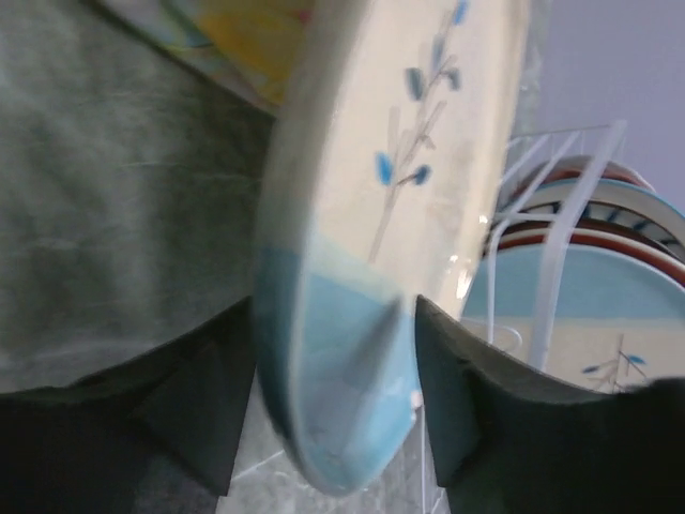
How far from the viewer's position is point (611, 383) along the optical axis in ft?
1.028

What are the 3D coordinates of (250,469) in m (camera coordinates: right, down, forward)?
(-0.055, 0.118, 0.231)

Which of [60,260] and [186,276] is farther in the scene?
[186,276]

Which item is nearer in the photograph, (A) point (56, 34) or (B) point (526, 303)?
(A) point (56, 34)

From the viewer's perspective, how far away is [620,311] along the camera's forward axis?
0.930ft

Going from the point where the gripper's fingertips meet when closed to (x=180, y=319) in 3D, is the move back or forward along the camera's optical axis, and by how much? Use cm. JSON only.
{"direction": "forward", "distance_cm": 2.6}

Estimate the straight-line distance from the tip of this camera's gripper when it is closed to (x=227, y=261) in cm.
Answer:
6.6

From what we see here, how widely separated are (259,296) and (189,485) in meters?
0.041

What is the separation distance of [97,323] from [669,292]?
31.6 cm

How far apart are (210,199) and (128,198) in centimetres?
3.4

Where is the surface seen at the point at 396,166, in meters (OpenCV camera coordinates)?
(0.013, -0.025, 0.120)

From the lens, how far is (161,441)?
0.072 metres

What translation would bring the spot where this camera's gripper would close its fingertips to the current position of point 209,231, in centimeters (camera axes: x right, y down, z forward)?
(-5.4, -2.8, 2.9)

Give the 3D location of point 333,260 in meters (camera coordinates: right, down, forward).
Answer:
(-0.004, 0.001, 0.100)

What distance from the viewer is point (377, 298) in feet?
0.425

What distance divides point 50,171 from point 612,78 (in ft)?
2.013

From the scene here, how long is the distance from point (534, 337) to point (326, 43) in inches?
8.65

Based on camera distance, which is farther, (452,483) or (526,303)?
(526,303)

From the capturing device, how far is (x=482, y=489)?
0.242 ft

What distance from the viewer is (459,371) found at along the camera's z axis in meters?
0.083

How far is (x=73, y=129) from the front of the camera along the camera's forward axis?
0.129 meters

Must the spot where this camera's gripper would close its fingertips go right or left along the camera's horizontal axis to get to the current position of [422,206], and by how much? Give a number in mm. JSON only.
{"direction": "right", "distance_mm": 30}

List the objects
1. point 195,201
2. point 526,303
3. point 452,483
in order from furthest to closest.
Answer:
point 526,303
point 195,201
point 452,483

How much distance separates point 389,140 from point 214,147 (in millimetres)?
91

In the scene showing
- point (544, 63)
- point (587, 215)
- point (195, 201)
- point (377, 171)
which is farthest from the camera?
point (544, 63)

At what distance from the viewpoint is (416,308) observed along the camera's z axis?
135 millimetres

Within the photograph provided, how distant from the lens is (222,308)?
0.630ft
